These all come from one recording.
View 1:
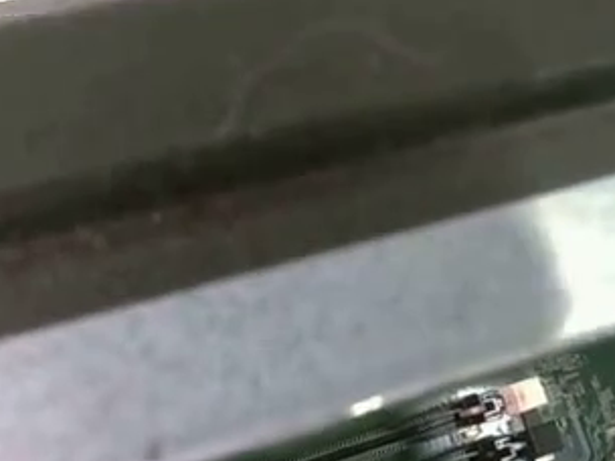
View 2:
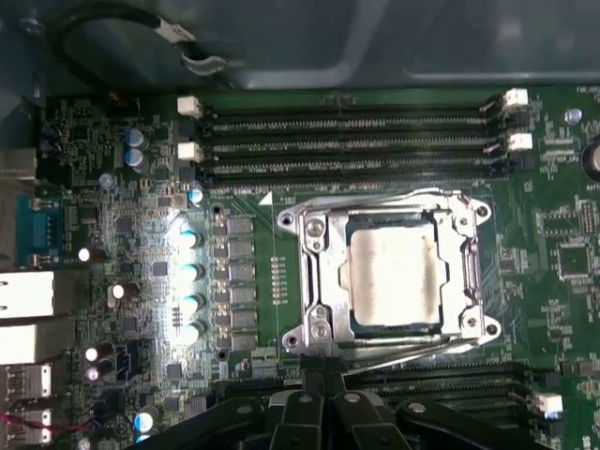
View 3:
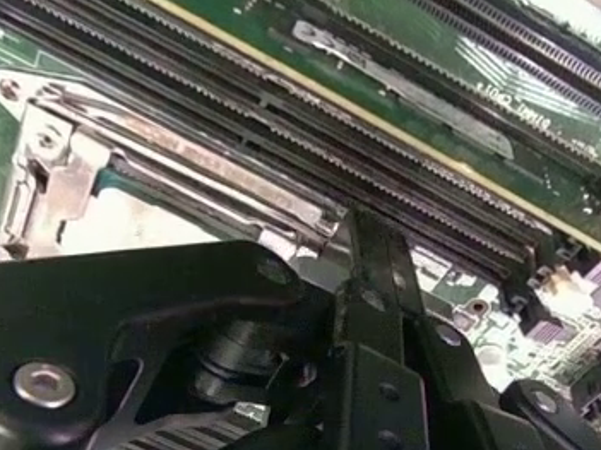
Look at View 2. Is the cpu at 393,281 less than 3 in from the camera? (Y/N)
N.
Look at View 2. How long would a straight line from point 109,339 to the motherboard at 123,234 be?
approx 1.9 in
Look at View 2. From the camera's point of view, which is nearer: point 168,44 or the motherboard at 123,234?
Point 168,44 is the nearer one.
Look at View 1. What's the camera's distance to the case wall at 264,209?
Depth: 1.3 in.
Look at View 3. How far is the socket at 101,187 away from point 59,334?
About 3.7 in.
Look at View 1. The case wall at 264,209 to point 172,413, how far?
Straight line: 0.4 in.
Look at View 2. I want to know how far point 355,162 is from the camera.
Estimated at 7.0 in.
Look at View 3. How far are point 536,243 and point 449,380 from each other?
Roughly 2.5 in.
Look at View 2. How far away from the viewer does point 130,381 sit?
Maybe 6.6 in.
